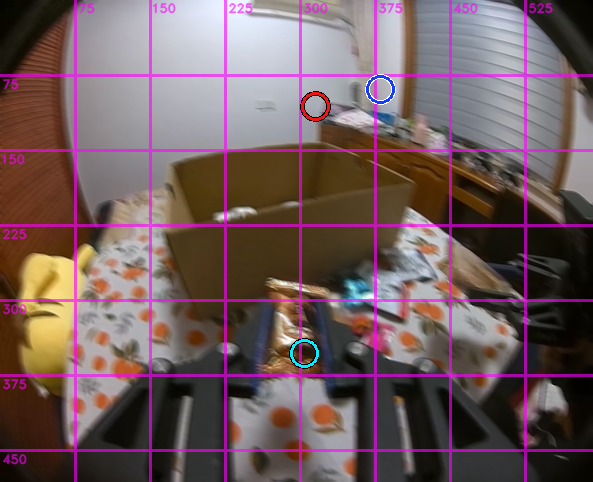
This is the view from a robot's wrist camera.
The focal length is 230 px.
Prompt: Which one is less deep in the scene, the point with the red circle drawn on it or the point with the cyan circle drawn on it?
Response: the point with the cyan circle drawn on it

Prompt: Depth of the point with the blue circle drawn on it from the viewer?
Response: 168.2cm

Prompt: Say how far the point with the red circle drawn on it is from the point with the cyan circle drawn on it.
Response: 242.4cm

